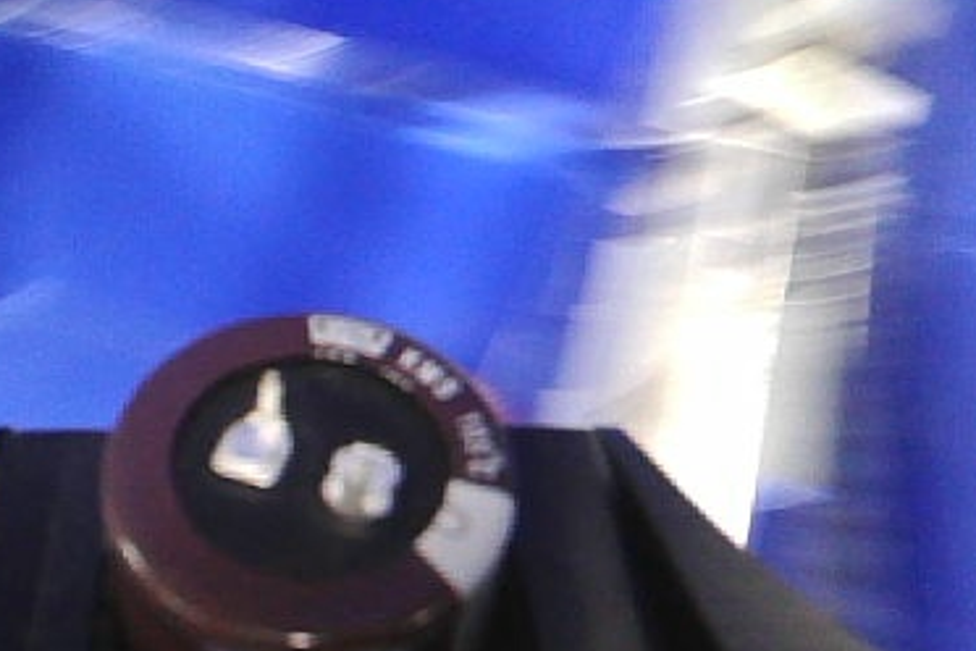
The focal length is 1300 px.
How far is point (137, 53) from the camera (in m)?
0.60
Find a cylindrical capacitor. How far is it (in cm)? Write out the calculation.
Pixel: (310, 476)
Edges: (116, 578), (491, 578)
Span in the image = 491 - 116 = 375 px
Physical span ≈ 2.4 cm
Distance = focal length × physical span / span in the image = 1300 × 2.4 / 375 = 8.3 cm
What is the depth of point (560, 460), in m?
0.10
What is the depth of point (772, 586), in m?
0.09
